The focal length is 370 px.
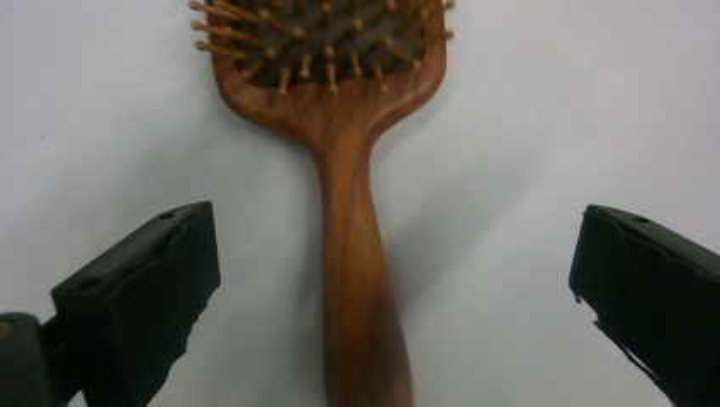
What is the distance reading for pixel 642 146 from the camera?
0.15 m

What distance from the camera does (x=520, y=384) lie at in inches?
5.70

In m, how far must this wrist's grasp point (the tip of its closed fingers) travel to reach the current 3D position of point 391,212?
0.03

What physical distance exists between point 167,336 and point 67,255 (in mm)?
97

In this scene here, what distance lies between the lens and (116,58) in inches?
5.47

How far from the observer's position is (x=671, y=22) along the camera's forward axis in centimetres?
15.1

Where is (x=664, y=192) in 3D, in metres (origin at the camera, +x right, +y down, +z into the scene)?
(0.125, -0.005, 0.149)

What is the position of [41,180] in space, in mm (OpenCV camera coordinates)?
(-119, -9, 136)

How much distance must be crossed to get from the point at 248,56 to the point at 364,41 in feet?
0.13

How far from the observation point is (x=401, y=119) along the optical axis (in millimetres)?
133

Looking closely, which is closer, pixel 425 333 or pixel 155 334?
pixel 155 334

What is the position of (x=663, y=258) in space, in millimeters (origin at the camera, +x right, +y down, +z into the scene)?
(55, 10, 66)

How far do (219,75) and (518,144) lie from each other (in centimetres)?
11.5

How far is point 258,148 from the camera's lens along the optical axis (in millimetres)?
141

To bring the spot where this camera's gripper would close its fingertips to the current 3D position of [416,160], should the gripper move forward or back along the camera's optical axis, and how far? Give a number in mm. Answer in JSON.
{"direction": "forward", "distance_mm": 31}

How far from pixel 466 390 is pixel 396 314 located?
4.7 cm

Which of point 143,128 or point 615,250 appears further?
point 143,128

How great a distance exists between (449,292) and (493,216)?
35 millimetres

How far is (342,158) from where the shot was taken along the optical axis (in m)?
0.13

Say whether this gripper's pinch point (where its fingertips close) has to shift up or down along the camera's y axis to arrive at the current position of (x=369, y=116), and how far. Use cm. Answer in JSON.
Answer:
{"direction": "up", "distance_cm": 3.8}

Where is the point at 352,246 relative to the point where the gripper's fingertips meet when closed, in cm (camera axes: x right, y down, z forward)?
(-1.2, 0.7, 1.1)

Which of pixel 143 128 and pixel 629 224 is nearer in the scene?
pixel 629 224

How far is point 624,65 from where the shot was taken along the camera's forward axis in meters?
0.15

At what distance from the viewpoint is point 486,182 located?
146 millimetres

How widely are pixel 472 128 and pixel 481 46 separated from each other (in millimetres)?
33
